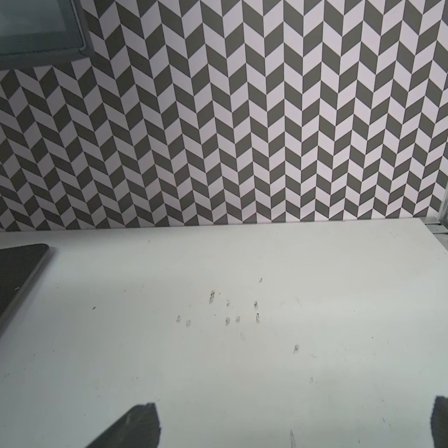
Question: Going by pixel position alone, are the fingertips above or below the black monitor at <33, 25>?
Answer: below

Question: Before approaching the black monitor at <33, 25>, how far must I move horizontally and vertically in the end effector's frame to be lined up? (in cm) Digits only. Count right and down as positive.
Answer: -14.1, -12.0

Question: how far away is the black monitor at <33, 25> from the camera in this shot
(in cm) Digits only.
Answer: 16.6

